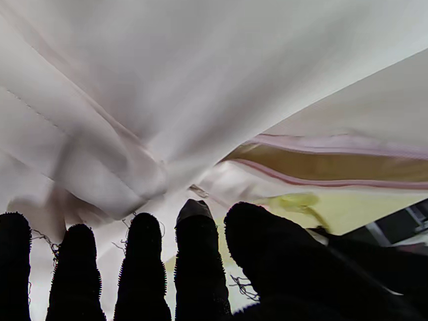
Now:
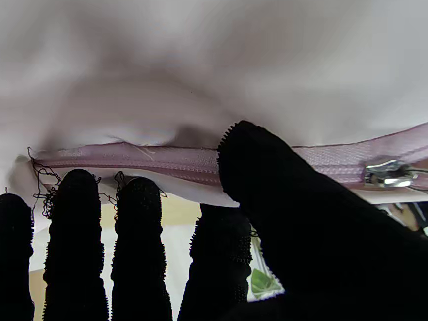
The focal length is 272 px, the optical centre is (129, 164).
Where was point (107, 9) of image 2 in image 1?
[186, 172]
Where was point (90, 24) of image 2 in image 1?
[178, 177]
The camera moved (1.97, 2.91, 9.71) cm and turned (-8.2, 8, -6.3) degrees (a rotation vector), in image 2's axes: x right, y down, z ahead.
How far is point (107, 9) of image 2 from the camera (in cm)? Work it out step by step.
Same point in image 1: (186, 172)
Lens distortion: small
Without the rotation = (186, 172) rotated by (8.2, -8, 6.3) degrees = (148, 137)
Parallax in y = 137 - 9 = 128 px
Pixels from centre = 137 - 164 = -27 px
Depth = (focal length * move down - pixels from centre * move ahead) / parallax = (272 * 2.91 - (-27) * 9.71) / 128 = (791.52 - (-262.17)) / 128 = 1053.69 / 128 = 8.2 cm
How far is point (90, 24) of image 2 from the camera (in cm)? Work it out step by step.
Same point in image 1: (178, 177)
Lens distortion: small
Without the rotation = (178, 177) rotated by (8.2, -8, 6.3) degrees = (140, 141)
Parallax in y = 141 - 24 = 117 px
Pixels from centre = 141 - 164 = -23 px
Depth = (focal length * move down - pixels from centre * move ahead) / parallax = (272 * 2.91 - (-23) * 9.71) / 117 = (791.52 - (-223.33)) / 117 = 1014.85 / 117 = 8.7 cm
